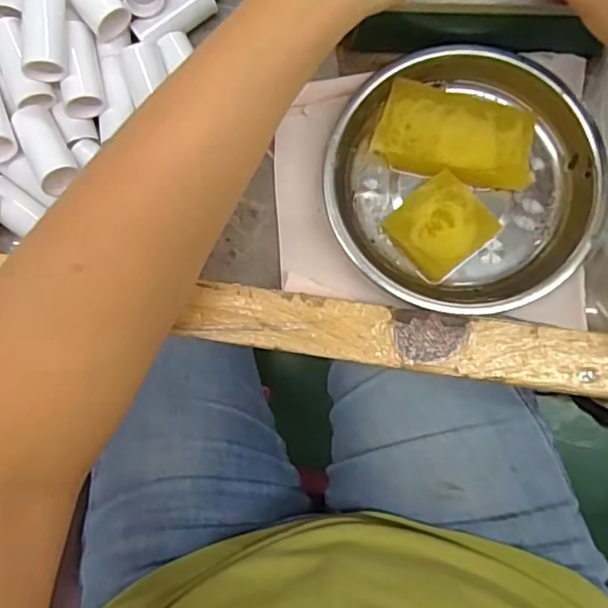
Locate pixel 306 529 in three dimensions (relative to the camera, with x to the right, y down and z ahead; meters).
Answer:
(0.000, 0.141, 0.380)

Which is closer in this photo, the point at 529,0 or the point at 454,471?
the point at 529,0

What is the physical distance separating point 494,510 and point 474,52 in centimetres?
27.5

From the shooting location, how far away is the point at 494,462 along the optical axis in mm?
399

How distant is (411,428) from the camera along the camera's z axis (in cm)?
41.2

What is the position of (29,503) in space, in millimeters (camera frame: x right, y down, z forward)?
(-96, 70, 201)

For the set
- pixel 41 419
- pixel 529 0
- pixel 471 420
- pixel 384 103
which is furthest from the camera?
pixel 471 420

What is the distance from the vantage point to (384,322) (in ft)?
0.934

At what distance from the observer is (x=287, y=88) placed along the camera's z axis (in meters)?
0.222

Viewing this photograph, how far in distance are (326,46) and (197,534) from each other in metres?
0.329

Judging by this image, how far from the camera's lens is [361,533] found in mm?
372

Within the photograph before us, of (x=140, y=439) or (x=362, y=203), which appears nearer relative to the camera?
(x=362, y=203)

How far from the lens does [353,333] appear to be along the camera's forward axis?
285 mm

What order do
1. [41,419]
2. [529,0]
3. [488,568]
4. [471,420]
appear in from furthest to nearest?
[471,420], [488,568], [529,0], [41,419]

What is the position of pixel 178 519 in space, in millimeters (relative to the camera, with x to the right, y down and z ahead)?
(-87, 148, 408)

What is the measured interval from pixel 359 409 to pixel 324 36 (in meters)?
0.285

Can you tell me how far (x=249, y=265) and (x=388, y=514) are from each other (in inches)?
8.16

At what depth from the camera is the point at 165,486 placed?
0.421 meters

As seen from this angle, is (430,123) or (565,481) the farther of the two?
(565,481)

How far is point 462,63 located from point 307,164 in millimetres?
93

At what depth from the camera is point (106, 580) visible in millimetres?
406

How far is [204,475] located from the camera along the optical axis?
0.427 metres

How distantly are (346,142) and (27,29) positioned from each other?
0.553 ft
